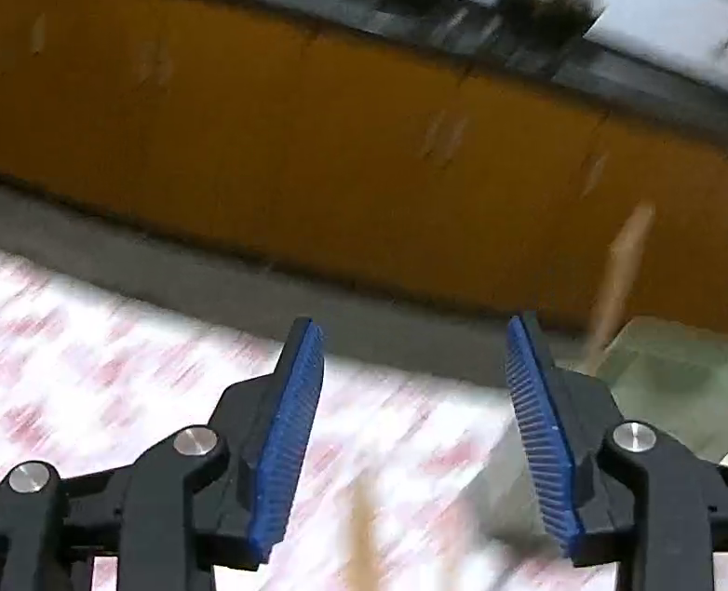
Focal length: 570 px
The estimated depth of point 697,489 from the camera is 6.8 centimetres.
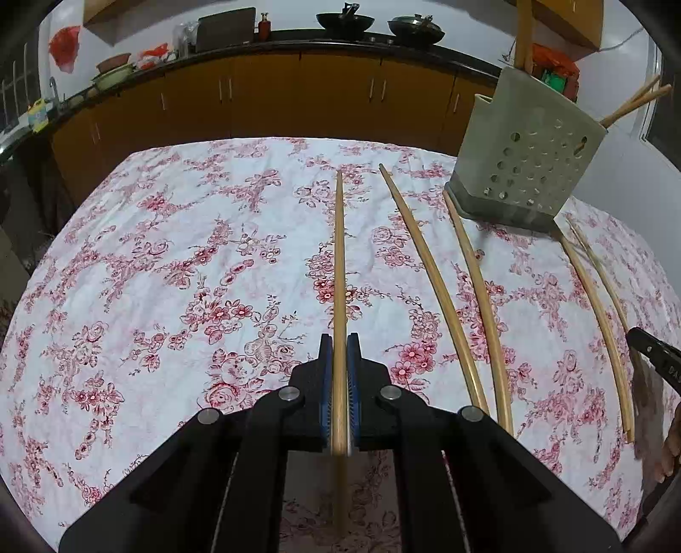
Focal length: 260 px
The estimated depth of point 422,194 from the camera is 22.9 centimetres.
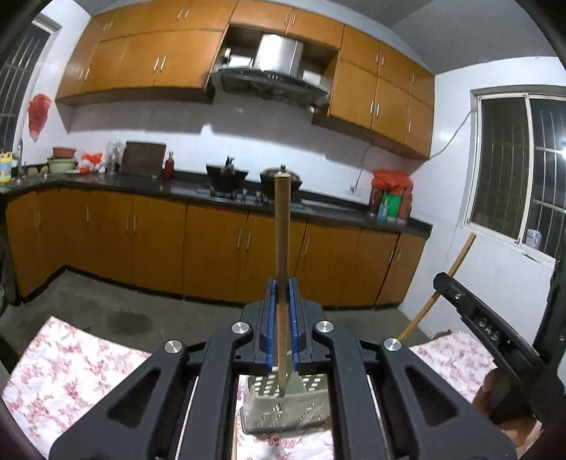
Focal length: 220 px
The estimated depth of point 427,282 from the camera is 155.4 centimetres.
